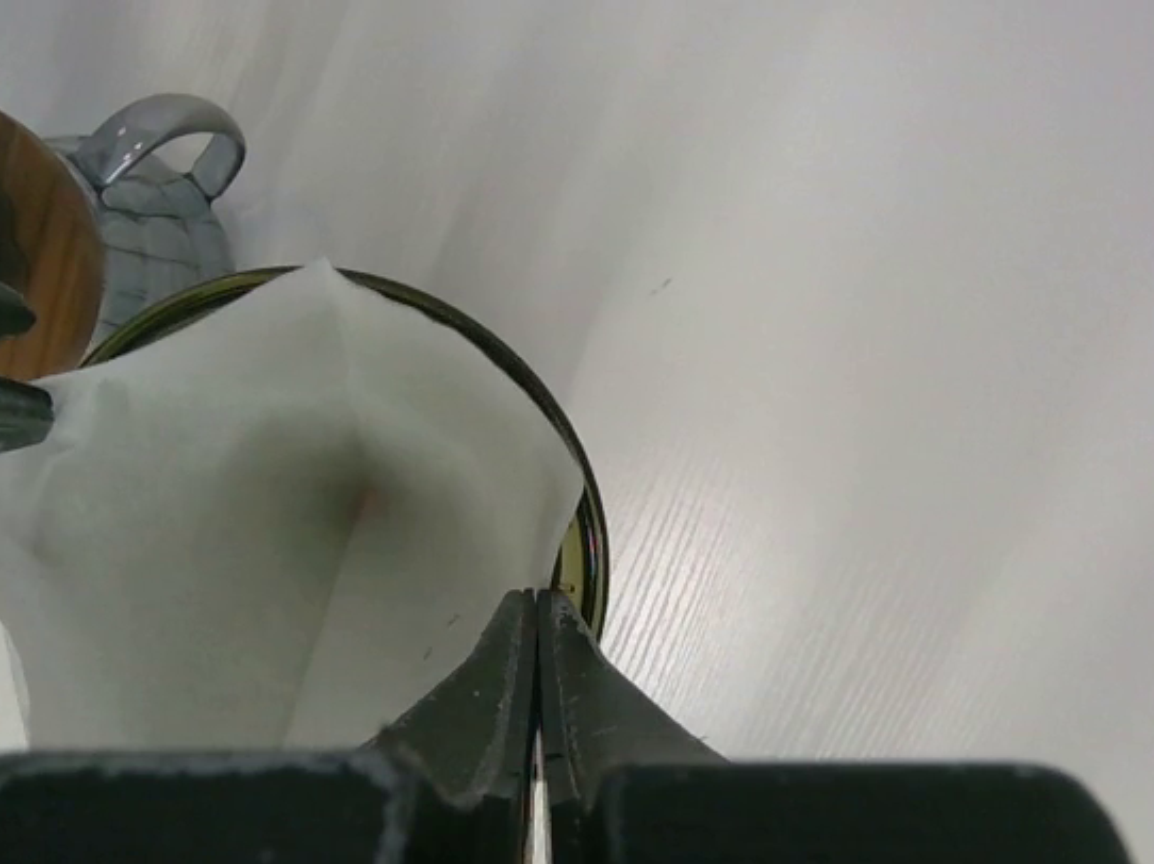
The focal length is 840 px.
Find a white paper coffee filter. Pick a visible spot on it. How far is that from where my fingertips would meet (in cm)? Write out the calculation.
Where the fingertips would meet: at (537, 611), depth ≈ 14.9 cm
White paper coffee filter: at (275, 511), depth ≈ 17.0 cm
Forward = object depth − fingertip depth = 17.0 − 14.9 = 2.1 cm
Right of the fingertips ≈ -5.4 cm
Down from the fingertips ≈ -1.8 cm
Distance = √(forward² + right² + down²) = √(2.1² + (-5.4)² + (-1.8)²) = 6.1 cm
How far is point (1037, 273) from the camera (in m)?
0.352
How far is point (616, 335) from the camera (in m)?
0.350
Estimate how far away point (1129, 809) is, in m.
0.385
